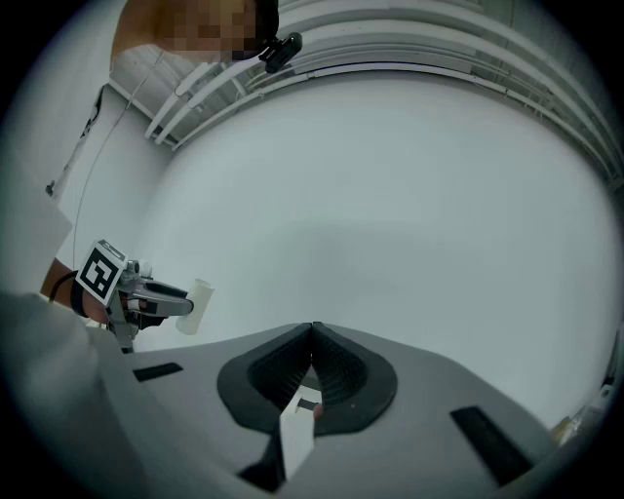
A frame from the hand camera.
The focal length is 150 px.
* **pixel 427,325 distance to camera (mm):** 244
* **closest between pixel 213,197 and pixel 246,218:** pixel 246,218
* **further back: pixel 282,124 or pixel 421,229:** pixel 282,124
* **sensor-to-pixel 245,289 distance (mm):** 405
* **pixel 441,295 z distance from camera (mm):** 250
